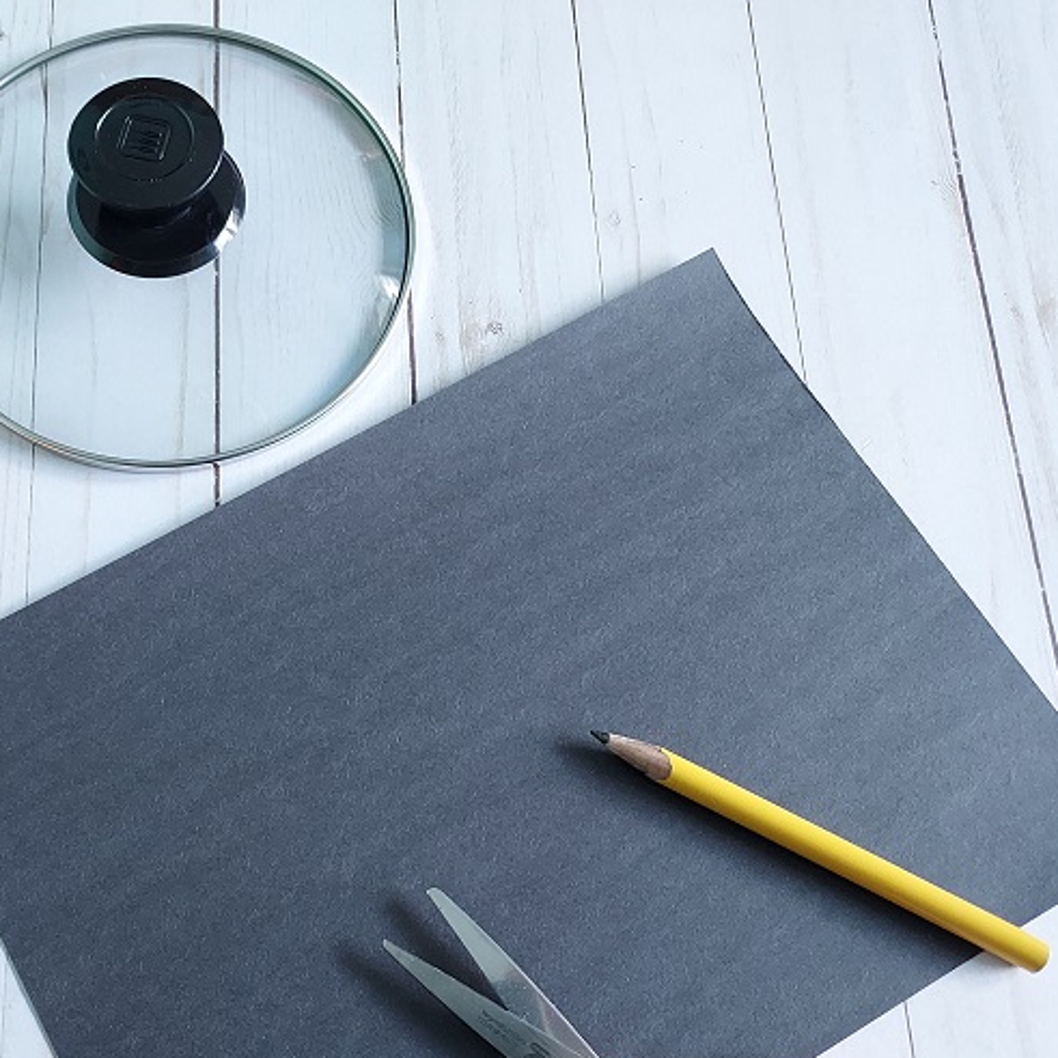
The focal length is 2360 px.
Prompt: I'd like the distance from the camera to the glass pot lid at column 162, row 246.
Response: About 71.4 cm

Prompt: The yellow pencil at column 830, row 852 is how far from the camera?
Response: About 68.7 cm

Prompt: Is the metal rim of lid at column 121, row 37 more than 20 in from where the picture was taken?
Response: Yes

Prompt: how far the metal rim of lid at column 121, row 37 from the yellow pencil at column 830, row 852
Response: About 33.9 cm

